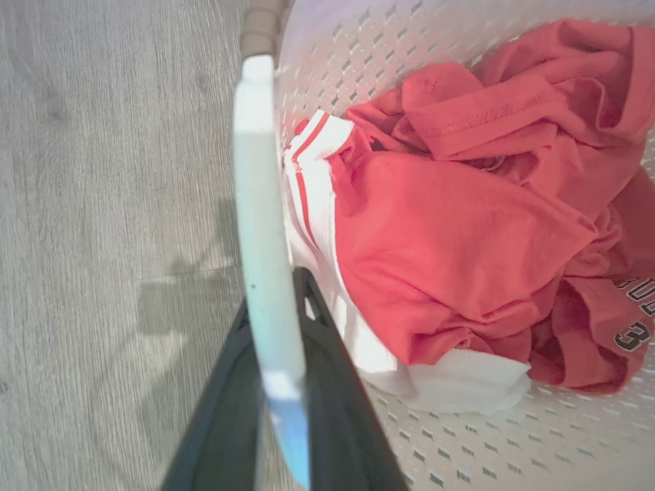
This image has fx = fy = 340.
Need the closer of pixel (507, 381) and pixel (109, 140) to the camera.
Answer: Pixel (507, 381).
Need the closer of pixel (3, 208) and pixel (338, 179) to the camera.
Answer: Pixel (338, 179).
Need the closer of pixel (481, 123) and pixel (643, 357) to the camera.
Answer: Pixel (481, 123).
